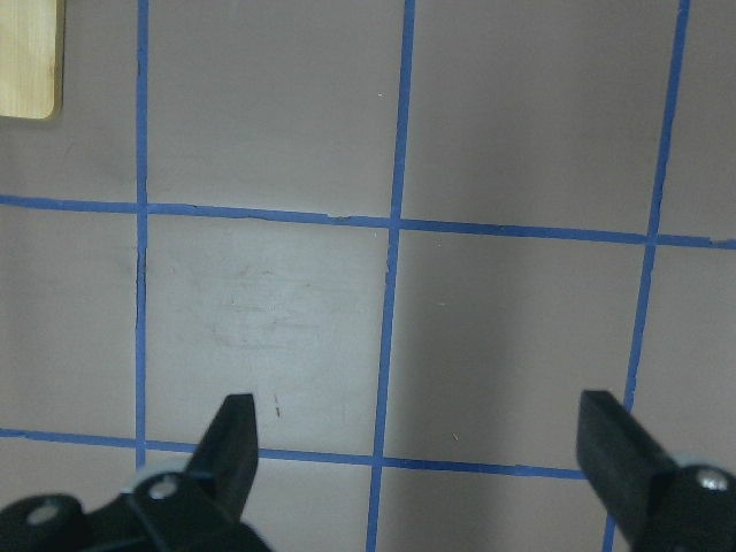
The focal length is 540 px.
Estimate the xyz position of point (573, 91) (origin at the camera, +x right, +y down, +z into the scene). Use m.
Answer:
(0.175, -0.164, 0.481)

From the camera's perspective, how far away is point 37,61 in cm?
47.9

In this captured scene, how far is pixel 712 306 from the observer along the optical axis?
1.665 feet

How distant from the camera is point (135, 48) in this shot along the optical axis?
19.04 inches

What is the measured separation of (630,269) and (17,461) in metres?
0.635

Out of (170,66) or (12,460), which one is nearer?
(170,66)

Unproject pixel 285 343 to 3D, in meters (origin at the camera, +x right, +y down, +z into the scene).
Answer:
(-0.089, 0.067, 0.521)

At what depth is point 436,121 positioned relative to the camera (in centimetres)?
48.8

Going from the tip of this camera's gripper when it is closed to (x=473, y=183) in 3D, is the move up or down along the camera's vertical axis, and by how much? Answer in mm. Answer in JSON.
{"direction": "up", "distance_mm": 122}

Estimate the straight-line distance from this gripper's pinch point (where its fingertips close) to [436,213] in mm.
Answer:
356

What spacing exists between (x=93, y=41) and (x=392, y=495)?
0.513m

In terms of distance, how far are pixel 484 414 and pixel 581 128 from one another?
11.18 inches

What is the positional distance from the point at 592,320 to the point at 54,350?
52.2 cm

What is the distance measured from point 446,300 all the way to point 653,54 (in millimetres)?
286

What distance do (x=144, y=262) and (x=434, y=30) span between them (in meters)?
0.343

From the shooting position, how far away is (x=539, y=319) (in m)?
0.512

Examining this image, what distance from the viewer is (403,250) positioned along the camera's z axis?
0.505 meters

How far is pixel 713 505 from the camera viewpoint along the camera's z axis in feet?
0.302

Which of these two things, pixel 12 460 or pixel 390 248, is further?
pixel 12 460

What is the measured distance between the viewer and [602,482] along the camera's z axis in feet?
0.425

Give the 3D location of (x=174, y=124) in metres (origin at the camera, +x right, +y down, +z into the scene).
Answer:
(-0.186, -0.137, 0.493)

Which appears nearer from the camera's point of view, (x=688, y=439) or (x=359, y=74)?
(x=359, y=74)

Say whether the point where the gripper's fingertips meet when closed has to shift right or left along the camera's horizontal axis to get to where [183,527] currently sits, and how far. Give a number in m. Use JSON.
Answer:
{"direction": "left", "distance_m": 0.042}

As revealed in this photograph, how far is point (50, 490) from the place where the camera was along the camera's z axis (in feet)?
1.797

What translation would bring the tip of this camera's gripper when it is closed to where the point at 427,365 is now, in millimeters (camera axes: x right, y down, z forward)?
(37, 50, 362)
